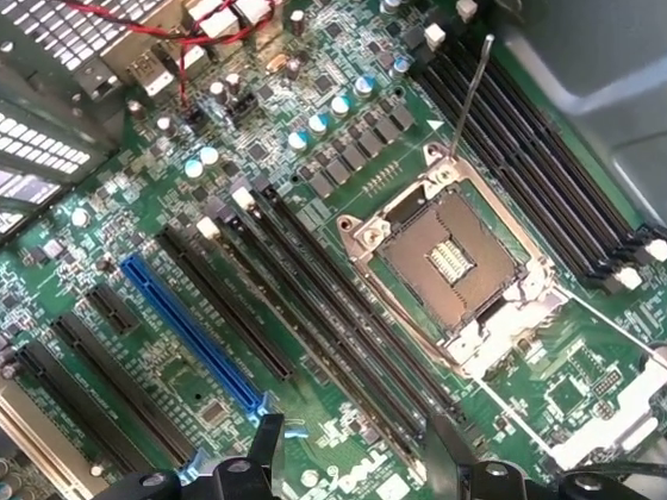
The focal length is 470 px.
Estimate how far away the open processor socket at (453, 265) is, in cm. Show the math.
Actual size ≈ 9.0 cm
Edges: (397, 197), (516, 340)
Size in pixels = sqrt((516 - 397)^2 + (340 - 197)^2) = 186 px
Depth = focal length * actual size / size in pixels = 470 * 9.0 / 186 = 22.7 cm
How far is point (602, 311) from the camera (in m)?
0.24
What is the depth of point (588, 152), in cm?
23.4
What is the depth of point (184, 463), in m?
0.21
